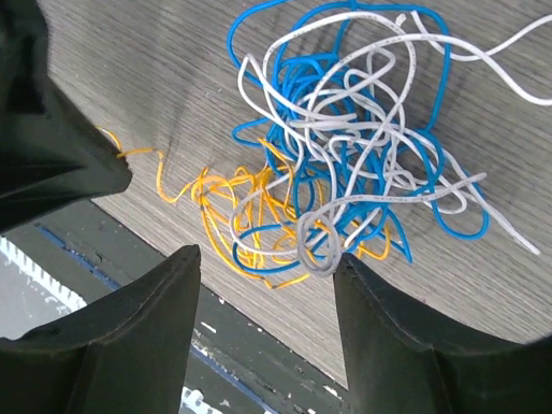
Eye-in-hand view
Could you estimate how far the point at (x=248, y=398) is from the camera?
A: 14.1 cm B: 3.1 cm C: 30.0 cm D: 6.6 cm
C
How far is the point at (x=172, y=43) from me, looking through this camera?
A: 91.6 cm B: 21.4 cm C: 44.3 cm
B
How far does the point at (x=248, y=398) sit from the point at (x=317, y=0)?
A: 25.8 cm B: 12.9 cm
A
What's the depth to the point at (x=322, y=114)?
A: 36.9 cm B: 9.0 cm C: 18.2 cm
C
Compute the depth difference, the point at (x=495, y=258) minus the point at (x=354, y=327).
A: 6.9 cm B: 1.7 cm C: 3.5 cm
A
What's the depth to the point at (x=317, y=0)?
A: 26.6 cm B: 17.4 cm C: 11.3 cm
B
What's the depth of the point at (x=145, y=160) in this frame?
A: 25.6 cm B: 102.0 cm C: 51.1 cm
A
